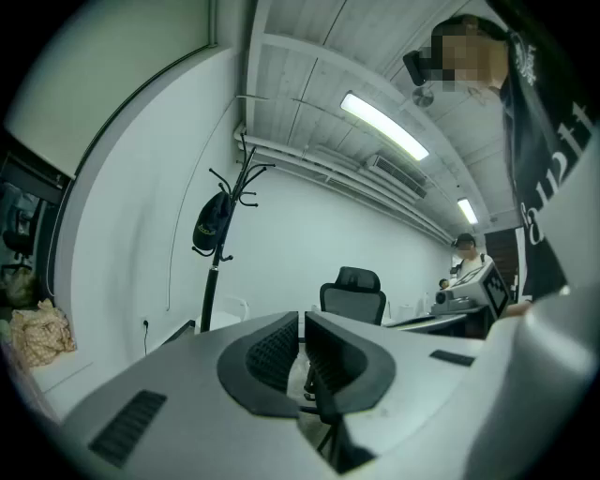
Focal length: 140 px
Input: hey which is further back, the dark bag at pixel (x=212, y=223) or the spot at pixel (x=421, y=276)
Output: spot at pixel (x=421, y=276)
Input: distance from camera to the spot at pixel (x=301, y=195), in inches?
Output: 83.6
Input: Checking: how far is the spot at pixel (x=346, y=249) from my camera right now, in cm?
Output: 222.6
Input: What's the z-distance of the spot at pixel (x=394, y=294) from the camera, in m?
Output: 2.426
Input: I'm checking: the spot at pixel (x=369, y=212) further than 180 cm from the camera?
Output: Yes.
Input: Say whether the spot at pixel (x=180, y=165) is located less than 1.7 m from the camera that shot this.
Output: Yes.
